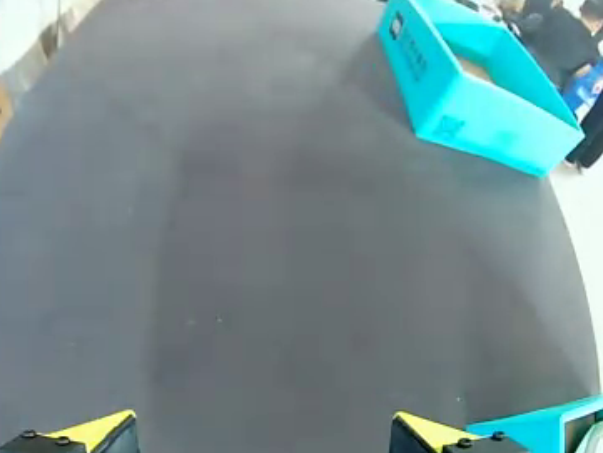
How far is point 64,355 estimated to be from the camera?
0.877ft

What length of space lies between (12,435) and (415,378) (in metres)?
0.42

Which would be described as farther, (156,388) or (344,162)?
(344,162)

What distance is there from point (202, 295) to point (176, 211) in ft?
0.34

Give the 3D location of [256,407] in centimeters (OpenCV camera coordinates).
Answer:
(-3.9, 16.3, 28.7)

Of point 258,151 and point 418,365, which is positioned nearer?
point 418,365

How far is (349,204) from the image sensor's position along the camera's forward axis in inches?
16.72

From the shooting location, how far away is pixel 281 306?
13.46 inches

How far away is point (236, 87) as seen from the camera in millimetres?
499

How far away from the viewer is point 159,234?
0.35 metres

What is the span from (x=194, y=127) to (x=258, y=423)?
36.5cm

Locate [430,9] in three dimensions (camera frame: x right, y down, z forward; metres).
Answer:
(0.294, -0.499, 0.646)

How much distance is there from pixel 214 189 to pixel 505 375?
0.42m

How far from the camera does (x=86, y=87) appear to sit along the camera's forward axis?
45.7 centimetres

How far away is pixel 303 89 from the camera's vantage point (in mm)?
526

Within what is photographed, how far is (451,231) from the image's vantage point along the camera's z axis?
1.455 ft

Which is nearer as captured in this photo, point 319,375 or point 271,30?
point 319,375

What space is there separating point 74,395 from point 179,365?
0.11 meters

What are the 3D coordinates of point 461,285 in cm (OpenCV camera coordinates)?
(20.2, 6.5, 40.5)

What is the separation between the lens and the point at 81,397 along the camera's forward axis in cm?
25.2

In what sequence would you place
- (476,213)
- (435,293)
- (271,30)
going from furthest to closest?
1. (271,30)
2. (476,213)
3. (435,293)

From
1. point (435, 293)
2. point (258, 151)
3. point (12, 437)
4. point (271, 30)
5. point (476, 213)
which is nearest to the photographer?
point (12, 437)

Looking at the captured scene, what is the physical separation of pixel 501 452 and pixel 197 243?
33.7 centimetres
